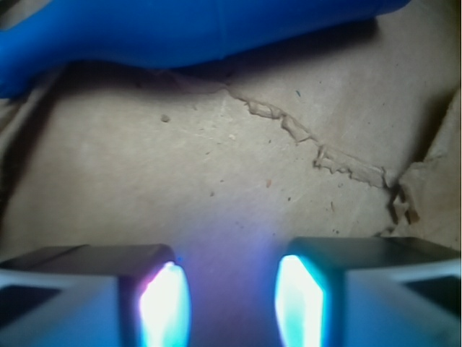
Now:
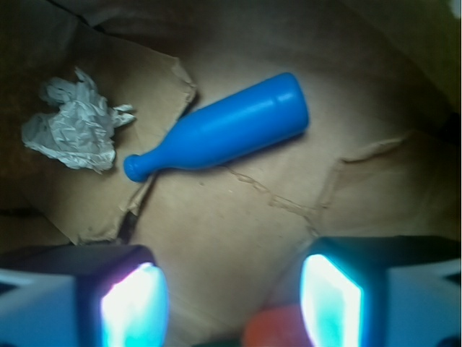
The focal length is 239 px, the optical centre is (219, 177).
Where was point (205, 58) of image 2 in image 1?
out of view
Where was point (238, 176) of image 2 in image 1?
[249, 103]
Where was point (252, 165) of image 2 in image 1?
[279, 83]
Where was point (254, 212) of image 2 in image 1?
[283, 183]
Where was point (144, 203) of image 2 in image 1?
[18, 161]
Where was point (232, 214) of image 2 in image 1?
[234, 187]
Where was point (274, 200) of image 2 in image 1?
[325, 156]
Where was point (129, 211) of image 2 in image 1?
out of view
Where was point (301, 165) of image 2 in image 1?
[373, 88]
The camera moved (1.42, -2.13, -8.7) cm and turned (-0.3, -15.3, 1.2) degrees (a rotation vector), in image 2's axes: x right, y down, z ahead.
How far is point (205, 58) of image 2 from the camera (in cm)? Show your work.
Same point in image 1: out of view, so can't triangulate
Depth by eye ≈ 15.4 cm
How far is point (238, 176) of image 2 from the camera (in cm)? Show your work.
Same point in image 1: (249, 103)
Lens distortion: small
Corrected for the turn = (249, 103) rotated by (0.3, 15.3, -1.2) degrees = (316, 95)
Disparity in y = 95 − 176 = -81 px
Pixels from centre = 95 − 177 = -82 px
Depth = (focal length × move down − pixels from centre × move ahead) / disparity = (239 × (-2.13) − (-82) × (-8.7)) / (-81) = (-509.07 − 713.4) / (-81) = -1222.47 / (-81) = 15.1 cm
